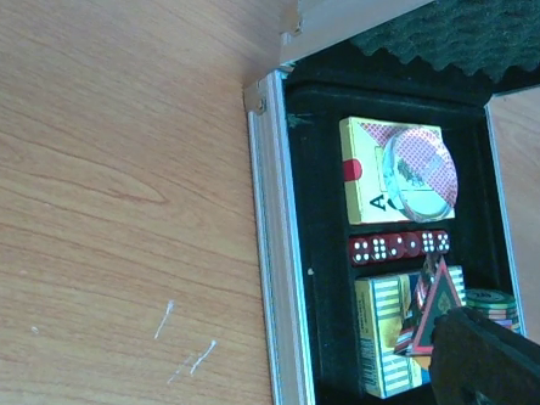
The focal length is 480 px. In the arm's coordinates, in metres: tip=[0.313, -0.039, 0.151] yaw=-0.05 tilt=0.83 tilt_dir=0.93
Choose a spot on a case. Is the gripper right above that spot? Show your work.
Case: at (298, 105)
Where the gripper would land: (49, 303)
Offset right in the image ≈ 0.129 m
Offset up in the image ≈ 0.109 m
Image right, in the arm's axes = (cos(yaw), sin(yaw)) = (cos(-0.05), sin(-0.05)) = (0.999, -0.050)
Image up, in the arm's axes = (-sin(yaw), cos(yaw)) = (0.050, 0.999)
Move = offset right * image right + offset up * image up = 0.129 * (0.999, -0.050) + 0.109 * (0.050, 0.999) = (0.134, 0.102) m
New position = tip + move = (0.313, -0.039) + (0.134, 0.102) = (0.447, 0.063) m
Length of the move = sqrt(0.134^2 + 0.102^2) = 0.168 m
Lined up (within 0.02 m)? 0.168 >= 0.02, so no
